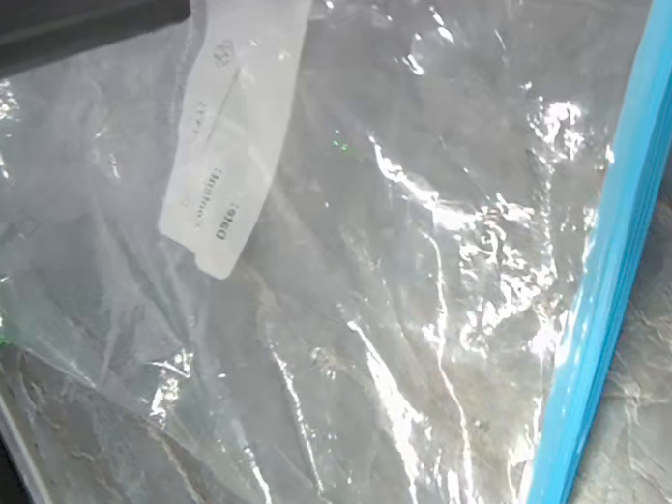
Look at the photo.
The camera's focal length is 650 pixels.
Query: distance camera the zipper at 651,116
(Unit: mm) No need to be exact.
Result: About 140 mm from the camera.
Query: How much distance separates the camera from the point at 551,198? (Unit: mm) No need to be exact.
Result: Looks like 180 mm.
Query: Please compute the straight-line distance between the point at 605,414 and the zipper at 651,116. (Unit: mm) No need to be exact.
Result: Just about 78 mm.
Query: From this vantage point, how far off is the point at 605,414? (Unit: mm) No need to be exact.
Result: Approximately 170 mm.
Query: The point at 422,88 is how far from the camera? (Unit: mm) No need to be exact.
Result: That's 207 mm.
